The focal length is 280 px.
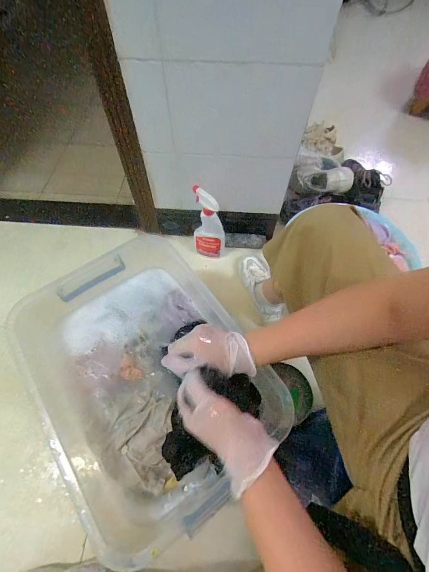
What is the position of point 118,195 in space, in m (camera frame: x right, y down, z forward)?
(-0.370, -0.351, 1.092)

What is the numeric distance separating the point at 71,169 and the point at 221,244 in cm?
60.6

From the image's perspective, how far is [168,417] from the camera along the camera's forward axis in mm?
537

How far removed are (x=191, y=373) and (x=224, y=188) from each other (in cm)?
60.6

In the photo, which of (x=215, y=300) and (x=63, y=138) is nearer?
(x=215, y=300)

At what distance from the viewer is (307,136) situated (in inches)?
45.08

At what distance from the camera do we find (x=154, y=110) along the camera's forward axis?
620 millimetres

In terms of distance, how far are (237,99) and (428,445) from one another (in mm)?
667

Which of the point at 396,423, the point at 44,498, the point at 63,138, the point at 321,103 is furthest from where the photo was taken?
the point at 321,103

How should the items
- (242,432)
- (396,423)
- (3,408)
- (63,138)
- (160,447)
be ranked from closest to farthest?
(242,432) < (396,423) < (160,447) < (3,408) < (63,138)

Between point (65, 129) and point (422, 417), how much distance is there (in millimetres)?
1061

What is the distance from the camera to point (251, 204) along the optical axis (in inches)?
34.50

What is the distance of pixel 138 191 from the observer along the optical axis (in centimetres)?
83.6

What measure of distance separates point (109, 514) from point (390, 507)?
404 mm

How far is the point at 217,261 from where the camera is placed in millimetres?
993

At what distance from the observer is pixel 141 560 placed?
0.388m

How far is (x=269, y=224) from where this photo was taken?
945 millimetres

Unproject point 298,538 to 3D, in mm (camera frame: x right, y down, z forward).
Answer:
(82, 244, 279)

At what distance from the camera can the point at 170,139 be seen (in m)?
0.679

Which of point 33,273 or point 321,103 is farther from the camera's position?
point 321,103

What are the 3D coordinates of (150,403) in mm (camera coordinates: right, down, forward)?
(-124, 227, 552)

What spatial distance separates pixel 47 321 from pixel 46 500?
419 mm
